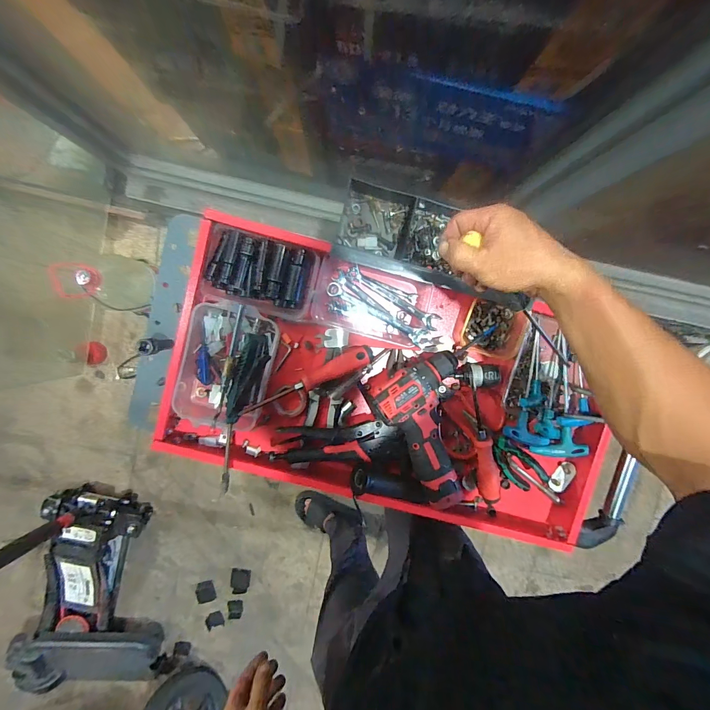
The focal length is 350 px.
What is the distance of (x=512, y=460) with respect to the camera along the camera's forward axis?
0.56m

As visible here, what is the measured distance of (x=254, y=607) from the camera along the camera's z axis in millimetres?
1225

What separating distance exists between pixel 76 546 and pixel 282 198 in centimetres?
122.1

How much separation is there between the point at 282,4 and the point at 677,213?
4.658 ft

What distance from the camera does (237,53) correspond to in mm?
479

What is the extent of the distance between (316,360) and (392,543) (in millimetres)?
380

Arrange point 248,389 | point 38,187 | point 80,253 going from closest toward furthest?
point 248,389
point 38,187
point 80,253

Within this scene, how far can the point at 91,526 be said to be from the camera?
3.486 feet

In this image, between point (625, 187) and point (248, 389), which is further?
point (625, 187)

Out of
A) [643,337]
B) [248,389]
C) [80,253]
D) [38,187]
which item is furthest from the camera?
[80,253]

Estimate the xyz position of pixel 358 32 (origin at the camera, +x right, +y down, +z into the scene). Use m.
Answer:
(0.004, -0.403, 0.432)

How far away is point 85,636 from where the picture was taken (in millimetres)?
1135

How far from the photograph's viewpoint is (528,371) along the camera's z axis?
1.798 ft

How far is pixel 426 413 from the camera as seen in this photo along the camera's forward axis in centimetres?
50.1

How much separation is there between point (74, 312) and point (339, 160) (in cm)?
96.2

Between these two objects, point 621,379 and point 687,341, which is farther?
point 687,341

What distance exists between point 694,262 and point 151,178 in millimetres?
1820

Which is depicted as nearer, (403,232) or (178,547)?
(403,232)

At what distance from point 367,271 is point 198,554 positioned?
1.20 meters

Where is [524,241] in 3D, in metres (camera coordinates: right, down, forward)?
(0.146, -0.098, 0.299)

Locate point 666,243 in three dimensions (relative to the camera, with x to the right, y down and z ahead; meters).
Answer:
(1.130, -0.403, 1.254)

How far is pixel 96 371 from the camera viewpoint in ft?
3.81

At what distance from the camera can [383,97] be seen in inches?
21.27
